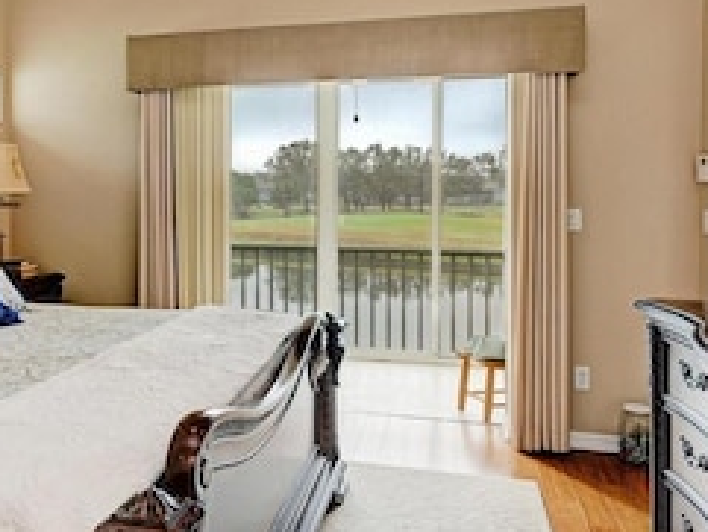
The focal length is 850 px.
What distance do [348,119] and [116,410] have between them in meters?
3.24

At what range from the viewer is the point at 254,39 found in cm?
453

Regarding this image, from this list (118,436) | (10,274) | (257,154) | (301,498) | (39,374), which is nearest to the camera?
(118,436)

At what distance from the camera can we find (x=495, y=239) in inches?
207

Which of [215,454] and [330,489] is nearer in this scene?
[215,454]

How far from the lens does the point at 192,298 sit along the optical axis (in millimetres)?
4775

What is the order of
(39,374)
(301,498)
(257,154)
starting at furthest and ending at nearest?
(257,154) > (301,498) > (39,374)

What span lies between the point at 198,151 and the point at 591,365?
234 centimetres

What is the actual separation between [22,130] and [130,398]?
3.34 metres

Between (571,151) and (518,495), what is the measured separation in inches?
66.9

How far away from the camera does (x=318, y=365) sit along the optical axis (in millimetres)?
3419

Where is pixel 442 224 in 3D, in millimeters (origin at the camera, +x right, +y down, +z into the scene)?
(492, -262, 5196)

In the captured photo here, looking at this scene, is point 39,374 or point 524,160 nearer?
point 39,374

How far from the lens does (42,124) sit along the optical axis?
193 inches

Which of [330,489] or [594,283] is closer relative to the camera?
[330,489]

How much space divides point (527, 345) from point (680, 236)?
0.90 m

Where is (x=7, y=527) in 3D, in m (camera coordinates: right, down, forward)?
(-0.66, 0.49, 1.57)

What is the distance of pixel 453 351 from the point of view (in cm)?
558

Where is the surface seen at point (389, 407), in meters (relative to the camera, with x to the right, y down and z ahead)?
(0.16, 0.78, 5.00)

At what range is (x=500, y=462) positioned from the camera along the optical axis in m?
4.29

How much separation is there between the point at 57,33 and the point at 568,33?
2881 millimetres

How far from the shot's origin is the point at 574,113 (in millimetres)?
4431

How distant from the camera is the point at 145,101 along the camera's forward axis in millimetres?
4683
